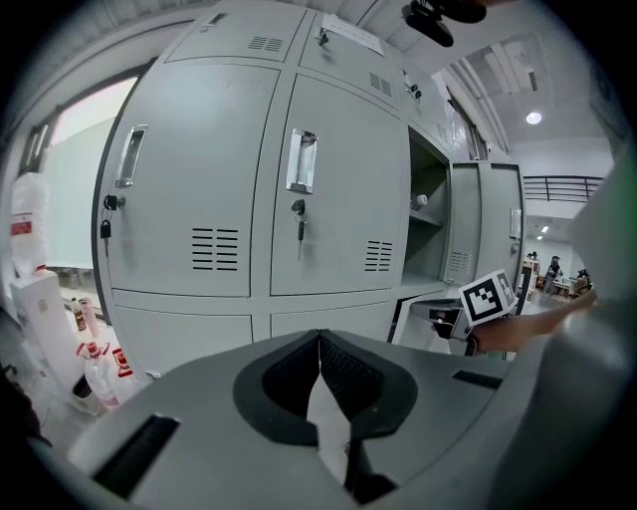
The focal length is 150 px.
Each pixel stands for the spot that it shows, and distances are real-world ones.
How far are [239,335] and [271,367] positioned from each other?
206mm

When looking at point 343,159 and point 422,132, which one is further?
point 422,132

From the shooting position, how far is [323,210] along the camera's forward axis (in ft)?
0.78

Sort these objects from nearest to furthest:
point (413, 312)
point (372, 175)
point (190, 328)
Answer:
point (190, 328)
point (372, 175)
point (413, 312)

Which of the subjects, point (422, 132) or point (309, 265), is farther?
point (422, 132)

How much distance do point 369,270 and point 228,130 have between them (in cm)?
34.4

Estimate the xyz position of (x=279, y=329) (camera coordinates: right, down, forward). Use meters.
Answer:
(-0.067, 0.126, 0.240)

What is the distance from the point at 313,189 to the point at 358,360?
228 mm

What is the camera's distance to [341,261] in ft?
0.86

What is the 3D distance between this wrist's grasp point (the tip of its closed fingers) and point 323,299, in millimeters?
153

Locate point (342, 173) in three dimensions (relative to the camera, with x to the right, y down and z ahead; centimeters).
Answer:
(4.4, -14.4, 24.0)

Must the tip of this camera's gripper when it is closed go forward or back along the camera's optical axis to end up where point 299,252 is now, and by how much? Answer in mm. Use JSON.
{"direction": "forward", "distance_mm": 124}

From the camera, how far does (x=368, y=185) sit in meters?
0.26

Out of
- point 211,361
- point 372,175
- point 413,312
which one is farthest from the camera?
point 413,312

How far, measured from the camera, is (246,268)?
0.21 meters

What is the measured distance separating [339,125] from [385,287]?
1.121 feet

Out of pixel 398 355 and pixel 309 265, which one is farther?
pixel 309 265

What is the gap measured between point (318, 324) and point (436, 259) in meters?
0.51

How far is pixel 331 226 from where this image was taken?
24.7 centimetres

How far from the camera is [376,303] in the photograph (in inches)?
12.28

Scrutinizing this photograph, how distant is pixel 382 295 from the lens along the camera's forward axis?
12.32 inches

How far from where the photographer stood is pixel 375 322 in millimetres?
319

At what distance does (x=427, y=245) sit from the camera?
0.52 m

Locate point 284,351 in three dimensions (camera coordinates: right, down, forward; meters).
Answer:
(-0.019, 0.054, 0.076)

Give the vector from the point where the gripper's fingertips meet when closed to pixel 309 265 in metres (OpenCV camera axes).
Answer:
(-0.022, -0.039, 0.133)

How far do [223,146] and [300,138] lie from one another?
119 mm

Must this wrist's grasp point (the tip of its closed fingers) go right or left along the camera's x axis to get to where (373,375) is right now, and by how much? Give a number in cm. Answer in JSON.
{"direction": "right", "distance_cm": 1.8}
